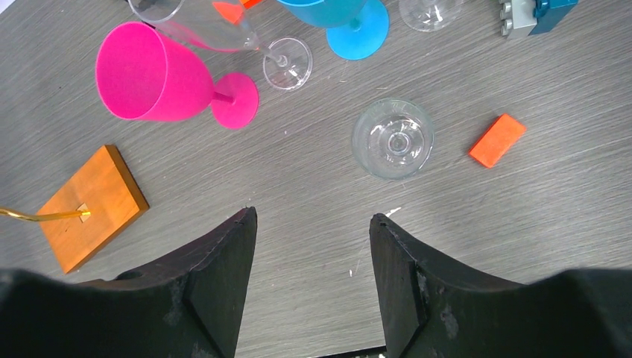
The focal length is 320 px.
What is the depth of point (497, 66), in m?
0.332
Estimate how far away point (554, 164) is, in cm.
32.1
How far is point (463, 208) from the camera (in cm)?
35.2
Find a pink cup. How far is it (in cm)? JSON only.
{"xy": [154, 80], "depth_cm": 32.7}
